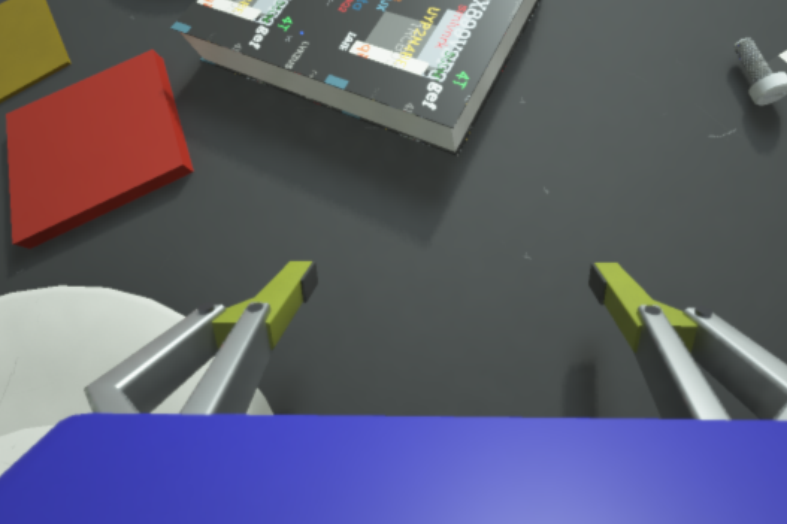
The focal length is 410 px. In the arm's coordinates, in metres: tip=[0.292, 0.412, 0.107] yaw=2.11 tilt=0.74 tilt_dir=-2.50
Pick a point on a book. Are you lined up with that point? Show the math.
Book: at (371, 17)
Where the gripper would land if lowered straight down: (457, 285)
Error right in the image ≈ -0.043 m
Error up in the image ≈ 0.135 m
Image right, in the arm's axes = (cos(yaw), sin(yaw)) = (cos(2.11), sin(2.11)) = (-0.513, 0.858)
Image up, in the arm's axes = (-sin(yaw), cos(yaw)) = (-0.858, -0.513)
Move = error right * image right + error up * image up = -0.043 * (-0.513, 0.858) + 0.135 * (-0.858, -0.513) = (-0.094, -0.106) m
Target = tip + move = (0.292, 0.412) + (-0.094, -0.106) = (0.198, 0.306) m
Length of the move = sqrt((-0.094)^2 + (-0.106)^2) = 0.142 m
Lined up (within 0.02 m)? 0.142 >= 0.02, so no
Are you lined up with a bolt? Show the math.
Bolt: at (760, 73)
Where the gripper would land if lowered straight down: (457, 285)
Error right in the image ≈ 0.144 m
Error up in the image ≈ 0.095 m
Image right, in the arm's axes = (cos(yaw), sin(yaw)) = (cos(2.11), sin(2.11)) = (-0.513, 0.858)
Image up, in the arm's axes = (-sin(yaw), cos(yaw)) = (-0.858, -0.513)
Move = error right * image right + error up * image up = 0.144 * (-0.513, 0.858) + 0.095 * (-0.858, -0.513) = (-0.155, 0.075) m
Target = tip + move = (0.292, 0.412) + (-0.155, 0.075) = (0.137, 0.487) m
Length of the move = sqrt((-0.155)^2 + 0.075^2) = 0.172 m
Lined up (within 0.02 m)? 0.172 >= 0.02, so no
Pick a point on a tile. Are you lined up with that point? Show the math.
Tile: at (93, 148)
Where the gripper would land if lowered straight down: (457, 285)
Error right in the image ≈ -0.197 m
Error up in the image ≈ 0.076 m
Image right, in the arm's axes = (cos(yaw), sin(yaw)) = (cos(2.11), sin(2.11)) = (-0.513, 0.858)
Image up, in the arm's axes = (-sin(yaw), cos(yaw)) = (-0.858, -0.513)
Move = error right * image right + error up * image up = -0.197 * (-0.513, 0.858) + 0.076 * (-0.858, -0.513) = (0.036, -0.208) m
Target = tip + move = (0.292, 0.412) + (0.036, -0.208) = (0.328, 0.204) m
Length of the move = sqrt(0.036^2 + (-0.208)^2) = 0.211 m
Lined up (within 0.02 m)? 0.211 >= 0.02, so no
